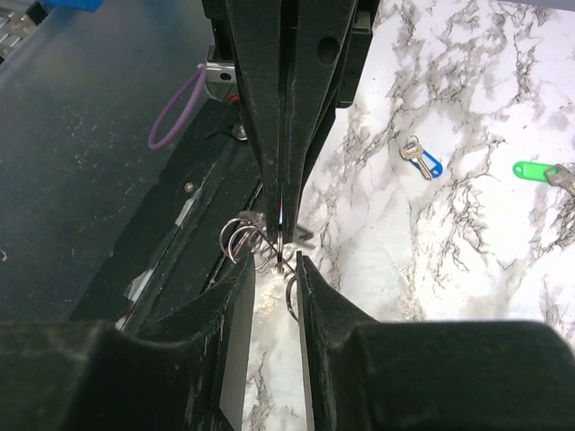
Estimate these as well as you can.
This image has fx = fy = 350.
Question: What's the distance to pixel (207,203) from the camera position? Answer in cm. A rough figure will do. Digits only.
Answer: 42

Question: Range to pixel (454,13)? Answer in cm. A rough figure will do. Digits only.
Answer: 51

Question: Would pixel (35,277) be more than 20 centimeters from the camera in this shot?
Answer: yes

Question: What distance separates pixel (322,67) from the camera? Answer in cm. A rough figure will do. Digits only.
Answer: 13

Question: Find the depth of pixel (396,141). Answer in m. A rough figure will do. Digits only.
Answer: 0.43

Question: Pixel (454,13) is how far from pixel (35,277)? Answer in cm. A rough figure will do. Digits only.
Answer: 66

